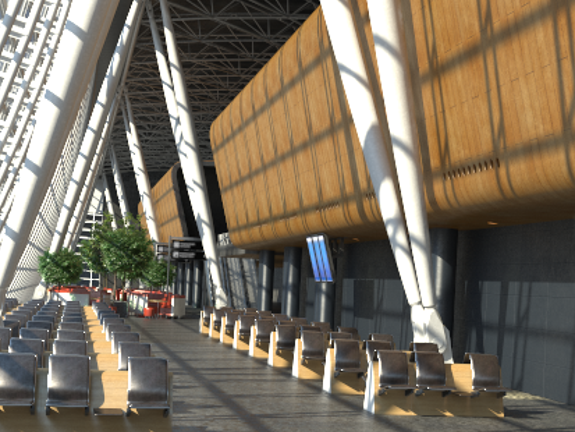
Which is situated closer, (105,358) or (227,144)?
(105,358)

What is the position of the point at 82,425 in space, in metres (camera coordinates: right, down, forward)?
(-2.13, 2.20, 13.00)

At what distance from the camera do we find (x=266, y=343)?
2876cm

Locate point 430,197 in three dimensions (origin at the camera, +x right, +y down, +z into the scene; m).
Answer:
(2.55, -0.33, 21.69)

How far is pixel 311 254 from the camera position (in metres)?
34.4

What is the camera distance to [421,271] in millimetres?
21552

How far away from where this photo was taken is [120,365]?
52.7 feet

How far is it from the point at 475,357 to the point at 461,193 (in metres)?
3.63

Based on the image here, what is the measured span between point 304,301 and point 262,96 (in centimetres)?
953

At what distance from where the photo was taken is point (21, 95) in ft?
69.6

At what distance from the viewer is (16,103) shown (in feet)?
69.5

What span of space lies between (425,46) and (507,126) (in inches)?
138

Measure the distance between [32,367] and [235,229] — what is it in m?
34.9

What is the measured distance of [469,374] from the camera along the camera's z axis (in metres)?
17.2

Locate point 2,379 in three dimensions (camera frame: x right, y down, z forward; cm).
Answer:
(-292, 169, 1289)

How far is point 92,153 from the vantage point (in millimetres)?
52326

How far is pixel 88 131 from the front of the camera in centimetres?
5216

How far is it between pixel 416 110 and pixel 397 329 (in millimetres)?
10101

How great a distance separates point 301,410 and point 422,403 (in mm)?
1691
